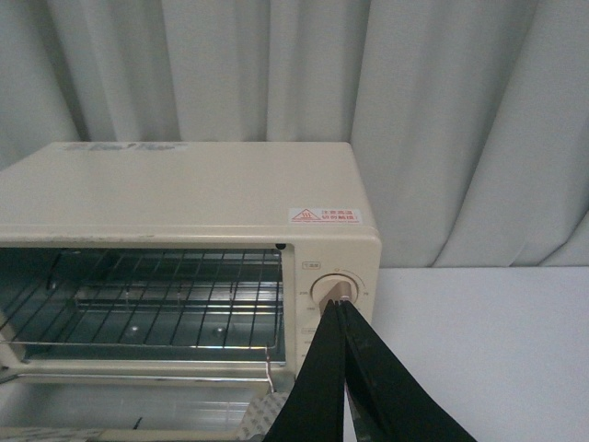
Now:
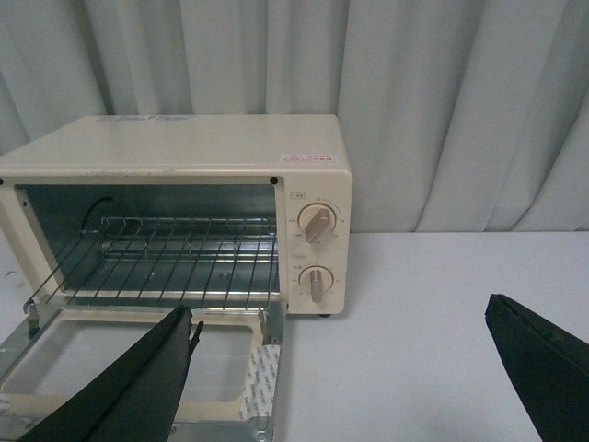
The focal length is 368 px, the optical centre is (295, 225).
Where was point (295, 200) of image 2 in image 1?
[308, 270]
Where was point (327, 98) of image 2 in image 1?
[338, 121]
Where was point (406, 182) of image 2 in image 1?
[426, 216]
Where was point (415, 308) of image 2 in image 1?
[441, 371]
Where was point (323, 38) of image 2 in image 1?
[337, 53]
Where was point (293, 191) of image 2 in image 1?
[305, 260]
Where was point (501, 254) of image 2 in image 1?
[532, 297]
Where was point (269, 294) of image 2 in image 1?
[272, 363]
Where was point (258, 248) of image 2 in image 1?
[257, 298]
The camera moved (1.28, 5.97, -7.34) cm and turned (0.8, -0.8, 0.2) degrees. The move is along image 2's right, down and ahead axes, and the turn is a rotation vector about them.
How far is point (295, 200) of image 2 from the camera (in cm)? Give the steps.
Same point in image 1: (308, 270)
Lens distortion: small
Corrected for the turn = (308, 270) rotated by (-0.8, 0.8, -0.2) degrees = (313, 275)
Parallax in y = 275 - 200 = 75 px
Pixels from centre = 275 - 225 = 50 px
Depth = (focal length * move down - pixels from centre * move ahead) / parallax = (368 * 5.97 - 50 * (-7.34)) / 75 = (2196.96 - (-367)) / 75 = 2563.96 / 75 = 34.2 cm
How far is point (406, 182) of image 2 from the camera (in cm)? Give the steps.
Same point in image 1: (426, 216)
Lens distortion: small
Corrected for the turn = (426, 216) rotated by (-0.8, 0.8, -0.2) degrees = (432, 221)
Parallax in y = 221 - 182 = 39 px
Pixels from centre = 221 - 225 = -4 px
Depth = (focal length * move down - pixels from centre * move ahead) / parallax = (368 * 5.97 - (-4) * (-7.34)) / 39 = (2196.96 - 29.36) / 39 = 2167.6 / 39 = 55.6 cm
